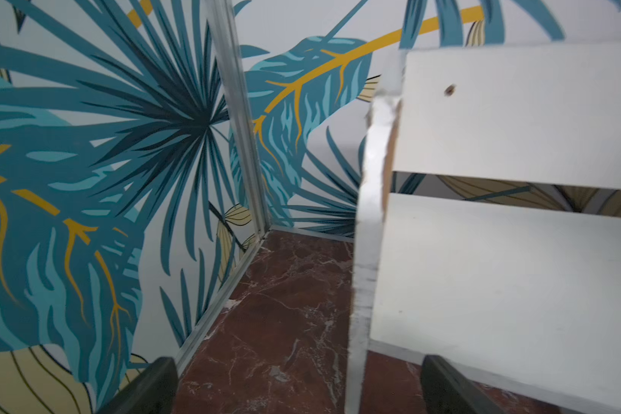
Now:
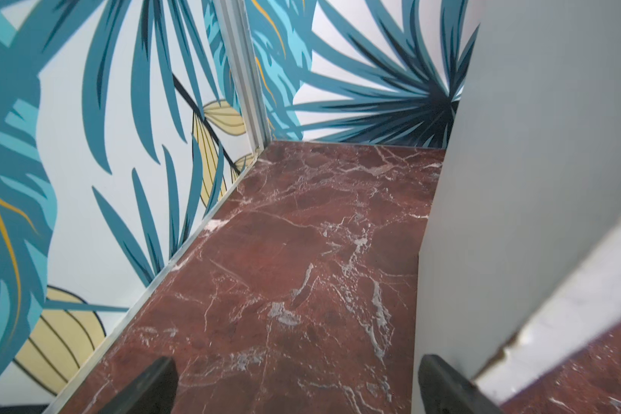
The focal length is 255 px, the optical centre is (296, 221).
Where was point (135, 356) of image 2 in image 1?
[187, 401]
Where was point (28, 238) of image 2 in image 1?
[127, 325]
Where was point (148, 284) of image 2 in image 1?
[182, 345]
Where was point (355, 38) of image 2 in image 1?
[328, 173]
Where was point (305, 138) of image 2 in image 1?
[295, 226]
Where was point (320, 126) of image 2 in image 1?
[306, 220]
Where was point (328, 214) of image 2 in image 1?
[309, 300]
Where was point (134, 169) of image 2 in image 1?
[182, 269]
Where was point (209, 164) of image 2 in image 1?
[226, 251]
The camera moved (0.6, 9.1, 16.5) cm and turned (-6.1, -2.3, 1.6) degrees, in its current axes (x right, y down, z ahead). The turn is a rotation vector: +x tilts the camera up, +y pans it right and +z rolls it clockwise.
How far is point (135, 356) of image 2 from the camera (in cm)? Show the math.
Match in image 1: (187, 401)
Lens distortion: small, but non-square pixels can throw off triangulation
Estimated depth ≈ 21.8 cm
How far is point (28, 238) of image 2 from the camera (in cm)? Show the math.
Match in image 1: (127, 325)
Lens distortion: small
With the camera's turn undone = (127, 325) rotated by (6.1, 2.3, -1.6) degrees = (150, 297)
Shift in x = 150 − 28 = 122 px
Pixels from centre = 150 − 296 = -146 px
Depth = (focal length × move right − pixels from centre × move ahead) ÷ shift = (255 × 0.6 − (-146) × 16.5) ÷ 122 = (153 − (-2409)) ÷ 122 = 2562 ÷ 122 = 21.0 cm
